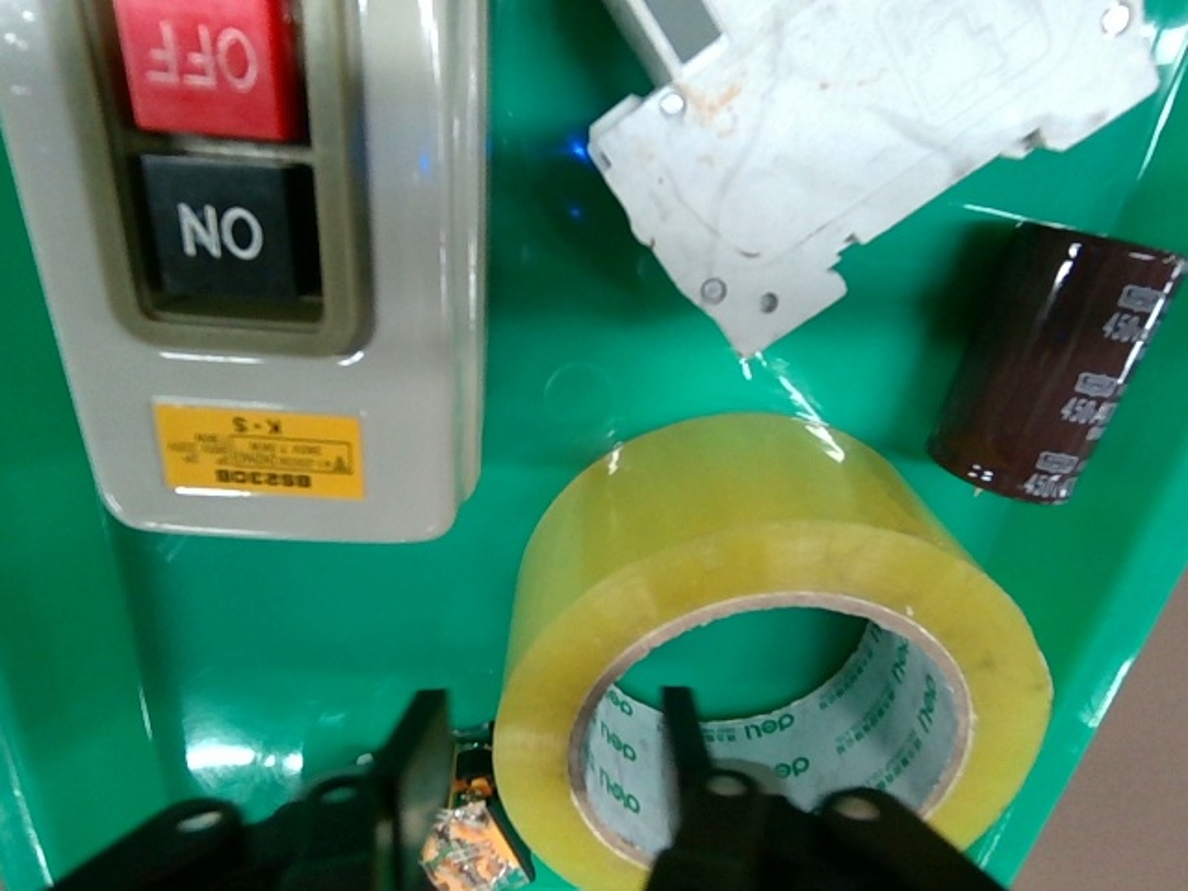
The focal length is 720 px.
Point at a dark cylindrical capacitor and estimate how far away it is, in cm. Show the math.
Pixel: (1058, 381)
Edges: (996, 494), (1105, 238)
Size in pixels = sqrt((1105 - 996)^2 + (494 - 238)^2) = 278 px
Actual size: about 5.0 cm
Distance from the camera = focal length * actual size / size in pixels = 720 * 5.0 / 278 = 12.9 cm
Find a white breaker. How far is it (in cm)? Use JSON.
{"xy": [873, 140], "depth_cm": 10.7}
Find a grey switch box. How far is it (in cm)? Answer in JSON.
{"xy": [281, 260], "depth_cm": 9.4}
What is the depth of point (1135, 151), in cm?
14.1
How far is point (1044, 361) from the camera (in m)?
0.134
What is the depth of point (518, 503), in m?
0.171
